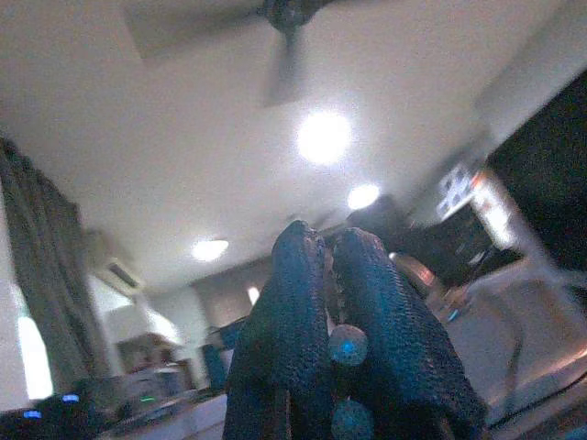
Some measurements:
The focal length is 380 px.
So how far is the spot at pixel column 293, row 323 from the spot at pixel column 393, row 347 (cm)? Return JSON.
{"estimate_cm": 1.7}
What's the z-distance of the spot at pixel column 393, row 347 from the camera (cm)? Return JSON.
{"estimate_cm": 6.1}
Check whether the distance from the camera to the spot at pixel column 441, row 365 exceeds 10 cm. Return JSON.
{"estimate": false}
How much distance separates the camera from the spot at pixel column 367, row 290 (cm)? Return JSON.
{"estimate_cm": 7.1}
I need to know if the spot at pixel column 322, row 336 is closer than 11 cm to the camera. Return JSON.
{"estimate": true}
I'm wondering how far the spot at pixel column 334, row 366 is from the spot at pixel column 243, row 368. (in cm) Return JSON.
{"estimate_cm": 1.6}
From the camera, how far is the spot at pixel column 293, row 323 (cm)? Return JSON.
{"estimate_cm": 6.2}
